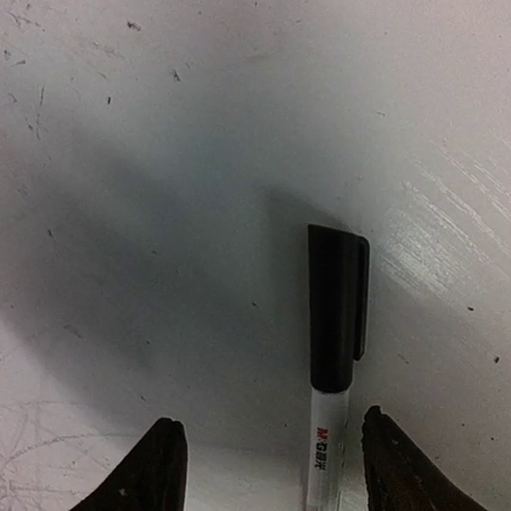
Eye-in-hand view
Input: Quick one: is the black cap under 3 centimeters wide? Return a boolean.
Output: True
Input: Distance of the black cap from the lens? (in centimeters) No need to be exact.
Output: 9 centimeters.
